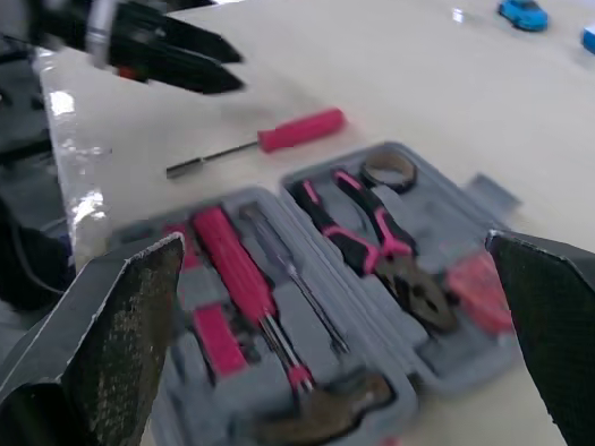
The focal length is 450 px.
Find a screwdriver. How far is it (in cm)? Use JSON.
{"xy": [317, 126], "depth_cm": 40.5}
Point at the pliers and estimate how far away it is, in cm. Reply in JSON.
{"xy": [390, 262], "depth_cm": 27.8}
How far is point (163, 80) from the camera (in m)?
0.360
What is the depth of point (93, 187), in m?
0.369
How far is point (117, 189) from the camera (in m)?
0.365
